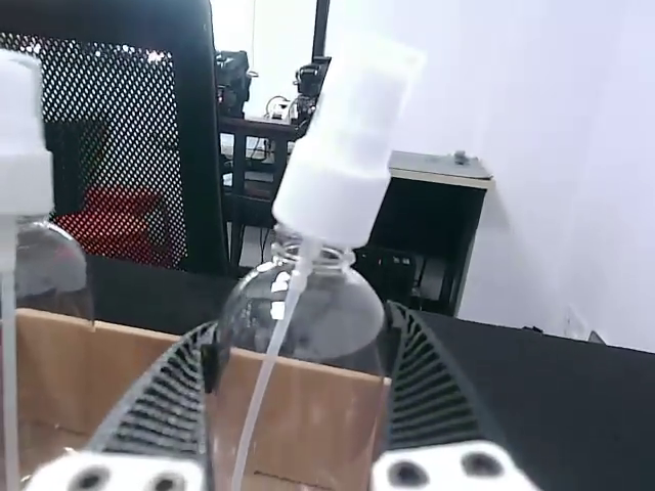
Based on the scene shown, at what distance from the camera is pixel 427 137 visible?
187.8cm

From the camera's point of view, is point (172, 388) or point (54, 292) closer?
point (172, 388)

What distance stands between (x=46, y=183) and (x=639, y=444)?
254 millimetres

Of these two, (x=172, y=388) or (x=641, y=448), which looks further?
(x=641, y=448)

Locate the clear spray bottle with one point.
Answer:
(308,308)

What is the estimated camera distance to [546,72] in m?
1.58

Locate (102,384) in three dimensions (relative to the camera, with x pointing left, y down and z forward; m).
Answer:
(0.084, 0.055, 0.180)

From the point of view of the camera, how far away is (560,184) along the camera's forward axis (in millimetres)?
1570

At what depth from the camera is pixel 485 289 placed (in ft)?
5.85

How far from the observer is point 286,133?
133.2 centimetres

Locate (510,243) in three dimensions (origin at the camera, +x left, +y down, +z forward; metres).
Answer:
(-0.692, 0.010, 1.711)

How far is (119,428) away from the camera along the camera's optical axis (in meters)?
0.08

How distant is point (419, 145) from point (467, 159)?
0.21m

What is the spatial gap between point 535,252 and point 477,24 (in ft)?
2.80

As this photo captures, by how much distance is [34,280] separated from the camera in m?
0.14

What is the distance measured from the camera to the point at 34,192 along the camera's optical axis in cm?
13.1

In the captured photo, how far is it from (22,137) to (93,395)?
0.338 feet
